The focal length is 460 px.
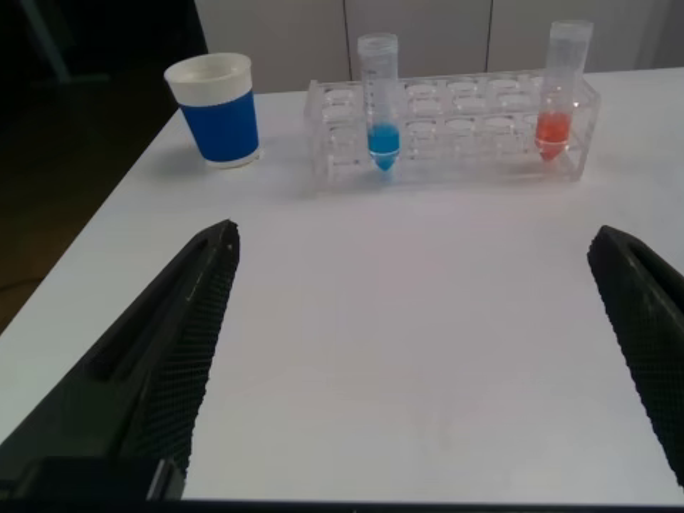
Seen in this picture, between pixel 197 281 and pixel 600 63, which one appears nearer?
pixel 197 281

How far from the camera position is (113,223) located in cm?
42.0

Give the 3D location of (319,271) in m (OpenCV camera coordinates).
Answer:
(-0.016, 0.011, 0.343)

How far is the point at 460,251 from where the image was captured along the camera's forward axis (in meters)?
0.342

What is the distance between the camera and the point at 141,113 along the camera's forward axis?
2615mm

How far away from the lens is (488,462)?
22.3 cm

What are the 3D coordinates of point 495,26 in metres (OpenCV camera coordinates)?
(0.426, -0.638, 1.244)

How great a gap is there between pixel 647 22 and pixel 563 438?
1118mm

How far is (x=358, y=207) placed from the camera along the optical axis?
398 mm

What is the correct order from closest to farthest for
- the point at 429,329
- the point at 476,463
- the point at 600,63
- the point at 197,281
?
the point at 197,281 → the point at 476,463 → the point at 429,329 → the point at 600,63

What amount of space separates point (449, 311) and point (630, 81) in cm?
43.5

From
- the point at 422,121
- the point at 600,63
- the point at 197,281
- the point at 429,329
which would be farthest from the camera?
the point at 600,63

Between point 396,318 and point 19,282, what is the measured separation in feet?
5.755

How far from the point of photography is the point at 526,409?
0.792ft

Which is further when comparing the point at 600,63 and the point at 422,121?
the point at 600,63

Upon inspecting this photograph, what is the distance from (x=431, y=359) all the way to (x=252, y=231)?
0.621 feet

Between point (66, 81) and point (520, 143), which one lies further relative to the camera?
point (66, 81)

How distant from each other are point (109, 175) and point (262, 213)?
2.004 meters

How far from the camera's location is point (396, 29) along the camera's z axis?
1.285m

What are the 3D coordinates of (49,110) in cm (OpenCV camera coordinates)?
(-169.8, -85.0, 276.7)

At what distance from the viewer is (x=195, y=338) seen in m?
0.092

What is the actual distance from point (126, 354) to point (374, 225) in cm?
30.4

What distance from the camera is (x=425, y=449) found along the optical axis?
0.232 meters
